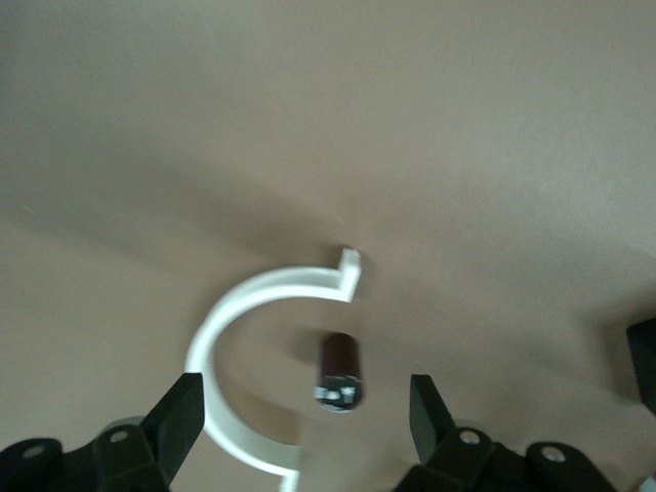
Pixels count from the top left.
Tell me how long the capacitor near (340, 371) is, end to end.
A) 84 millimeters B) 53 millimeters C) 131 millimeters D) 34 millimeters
B
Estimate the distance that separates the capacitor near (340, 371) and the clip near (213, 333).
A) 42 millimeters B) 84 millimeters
B
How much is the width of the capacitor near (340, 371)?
26 millimeters.
